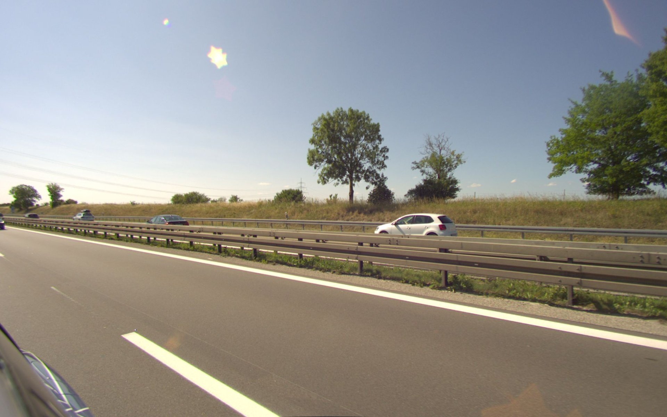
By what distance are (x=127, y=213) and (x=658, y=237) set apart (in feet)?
239

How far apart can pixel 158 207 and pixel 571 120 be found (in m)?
62.1

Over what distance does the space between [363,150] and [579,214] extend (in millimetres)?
18633

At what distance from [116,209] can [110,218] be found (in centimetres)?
644

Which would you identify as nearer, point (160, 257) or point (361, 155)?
point (160, 257)

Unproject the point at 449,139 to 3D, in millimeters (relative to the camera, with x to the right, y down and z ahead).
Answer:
(10451, -5652, 29960)

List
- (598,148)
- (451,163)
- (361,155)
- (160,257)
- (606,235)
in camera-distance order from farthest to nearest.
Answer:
(361,155)
(451,163)
(598,148)
(606,235)
(160,257)

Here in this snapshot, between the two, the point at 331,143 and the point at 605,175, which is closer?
the point at 605,175

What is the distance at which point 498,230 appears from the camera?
43.7 feet

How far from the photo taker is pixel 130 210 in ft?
221

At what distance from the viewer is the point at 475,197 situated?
93.6 feet

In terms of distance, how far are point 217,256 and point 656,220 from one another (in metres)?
20.4

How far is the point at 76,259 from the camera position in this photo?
37.5ft

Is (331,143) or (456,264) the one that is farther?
(331,143)

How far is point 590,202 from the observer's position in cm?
2024

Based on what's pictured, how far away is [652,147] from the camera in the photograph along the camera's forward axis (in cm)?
2007

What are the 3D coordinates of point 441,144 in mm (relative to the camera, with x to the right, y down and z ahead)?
(9661, -5258, 29647)

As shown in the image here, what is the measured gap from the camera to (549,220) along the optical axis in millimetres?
19673

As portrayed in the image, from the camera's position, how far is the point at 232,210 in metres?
43.9

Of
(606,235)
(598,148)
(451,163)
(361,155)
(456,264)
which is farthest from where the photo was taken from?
(361,155)

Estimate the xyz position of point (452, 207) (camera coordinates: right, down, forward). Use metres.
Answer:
(9.09, 0.03, 25.38)

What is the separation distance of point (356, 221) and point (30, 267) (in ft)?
70.3

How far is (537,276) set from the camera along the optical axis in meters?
5.33
